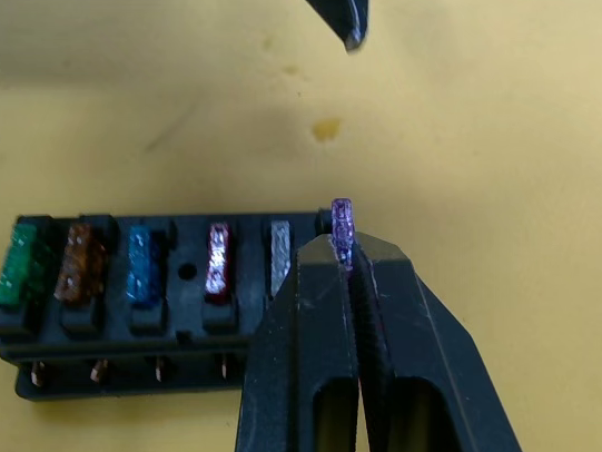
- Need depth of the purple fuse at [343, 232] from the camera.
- approx. 9.8cm
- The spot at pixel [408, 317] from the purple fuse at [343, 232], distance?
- approx. 3.4cm
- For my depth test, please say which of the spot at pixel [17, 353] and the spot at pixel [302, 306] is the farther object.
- the spot at pixel [17, 353]
